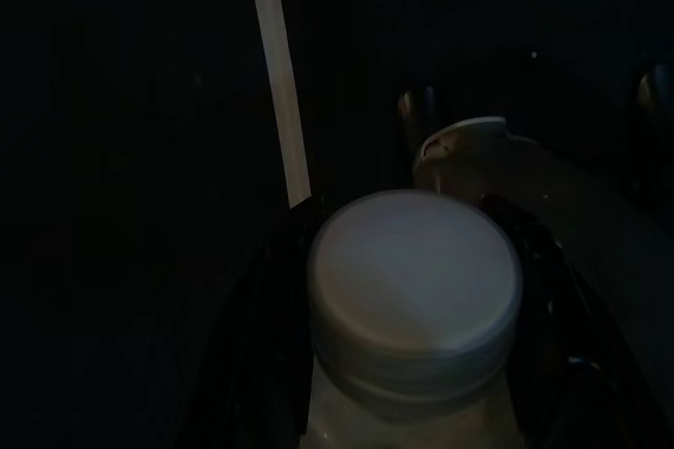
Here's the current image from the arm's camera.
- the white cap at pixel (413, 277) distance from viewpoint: 0.07 m
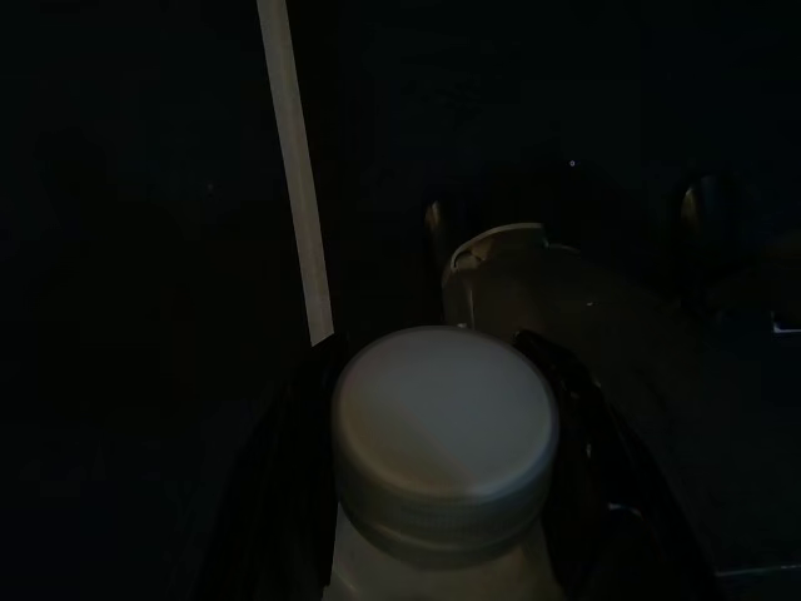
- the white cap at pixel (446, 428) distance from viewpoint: 0.07 m
